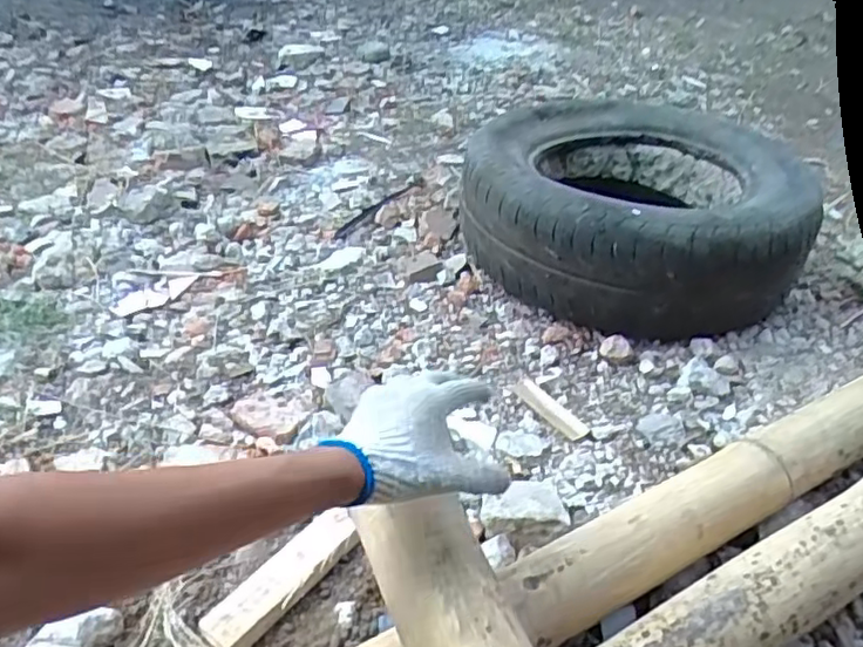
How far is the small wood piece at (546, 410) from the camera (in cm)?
104.0
